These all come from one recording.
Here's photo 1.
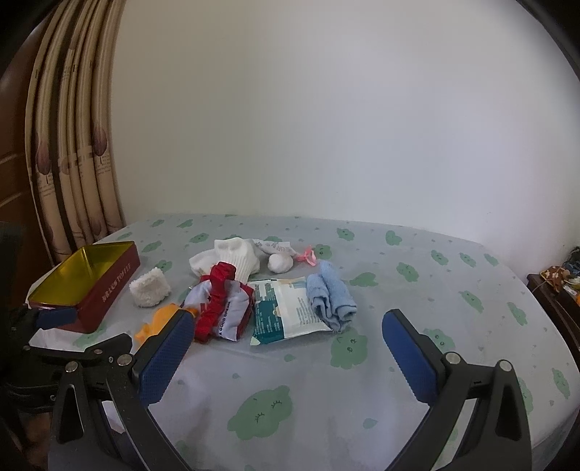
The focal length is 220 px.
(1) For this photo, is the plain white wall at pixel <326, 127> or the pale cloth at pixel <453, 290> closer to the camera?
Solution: Looking at the plain white wall at pixel <326, 127> and the pale cloth at pixel <453, 290>, the camera sits closer to the pale cloth.
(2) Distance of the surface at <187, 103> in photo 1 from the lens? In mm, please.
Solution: By my estimate, the surface at <187, 103> in photo 1 is 541 mm from the camera.
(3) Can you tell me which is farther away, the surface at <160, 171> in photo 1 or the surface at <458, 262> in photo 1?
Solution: Between the surface at <160, 171> in photo 1 and the surface at <458, 262> in photo 1, the one lying at greater depth is the surface at <160, 171> in photo 1.
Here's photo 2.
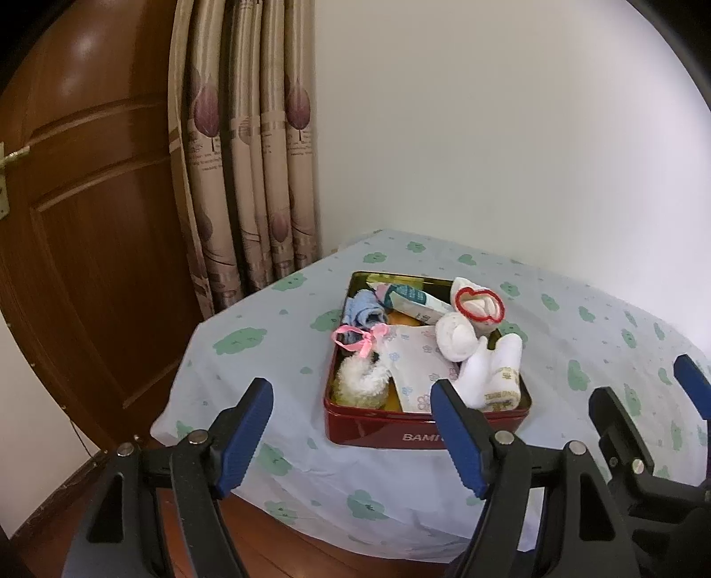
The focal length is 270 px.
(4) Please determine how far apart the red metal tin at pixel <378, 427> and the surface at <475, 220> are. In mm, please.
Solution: The red metal tin at pixel <378, 427> and the surface at <475, 220> sit about 602 mm from each other.
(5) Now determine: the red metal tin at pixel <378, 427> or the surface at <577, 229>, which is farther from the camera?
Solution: Depth comparison of the red metal tin at pixel <378, 427> and the surface at <577, 229>: the farther is the surface at <577, 229>.
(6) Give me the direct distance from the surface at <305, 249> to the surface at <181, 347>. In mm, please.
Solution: The vector from the surface at <305, 249> to the surface at <181, 347> has a length of 525 mm.
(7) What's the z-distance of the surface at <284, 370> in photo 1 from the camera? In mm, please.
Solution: The distance between the lens and the surface at <284, 370> in photo 1 is 217 mm.
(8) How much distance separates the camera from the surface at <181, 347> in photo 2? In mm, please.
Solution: The range from the camera to the surface at <181, 347> in photo 2 is 754 mm.
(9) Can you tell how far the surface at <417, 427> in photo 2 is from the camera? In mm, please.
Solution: The distance between the lens and the surface at <417, 427> in photo 2 is 188 mm.
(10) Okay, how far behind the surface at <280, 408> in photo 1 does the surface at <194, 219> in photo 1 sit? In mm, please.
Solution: Along the depth axis, the surface at <194, 219> in photo 1 lies beyond the surface at <280, 408> in photo 1 by 478 mm.
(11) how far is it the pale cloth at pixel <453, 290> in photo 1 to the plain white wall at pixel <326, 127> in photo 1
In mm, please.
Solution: The distance of the pale cloth at pixel <453, 290> in photo 1 from the plain white wall at pixel <326, 127> in photo 1 is about 472 mm.
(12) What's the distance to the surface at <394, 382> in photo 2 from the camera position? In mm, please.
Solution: The distance between the lens and the surface at <394, 382> in photo 2 is 215 mm.
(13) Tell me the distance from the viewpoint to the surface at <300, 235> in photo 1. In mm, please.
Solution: Relative to the camera, the surface at <300, 235> in photo 1 sits at a depth of 540 mm.
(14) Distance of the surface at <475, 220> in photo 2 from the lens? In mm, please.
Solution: The camera depth at the surface at <475, 220> in photo 2 is 619 mm.
